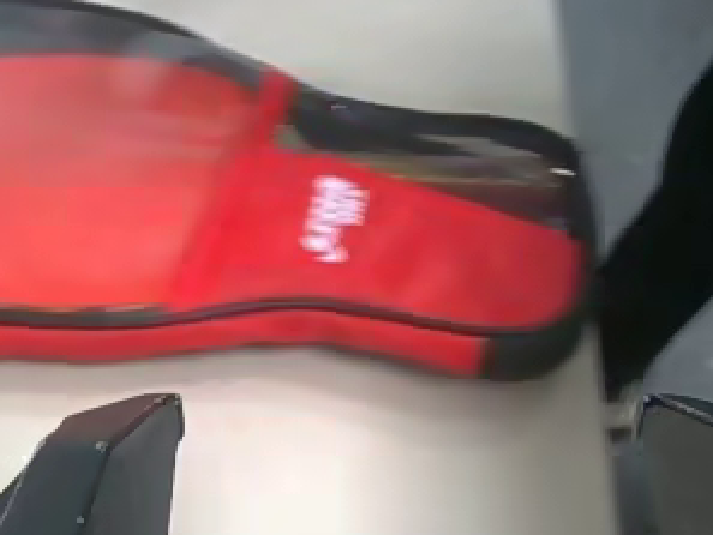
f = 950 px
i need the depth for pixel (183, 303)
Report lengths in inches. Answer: approximately 10 in
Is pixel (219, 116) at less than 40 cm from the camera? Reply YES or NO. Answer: YES
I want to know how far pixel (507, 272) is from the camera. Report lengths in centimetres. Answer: approximately 27 cm
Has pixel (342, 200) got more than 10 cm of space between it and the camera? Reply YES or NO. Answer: YES
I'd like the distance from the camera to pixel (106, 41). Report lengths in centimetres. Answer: approximately 33 cm
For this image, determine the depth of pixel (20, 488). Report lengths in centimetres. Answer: approximately 7 cm
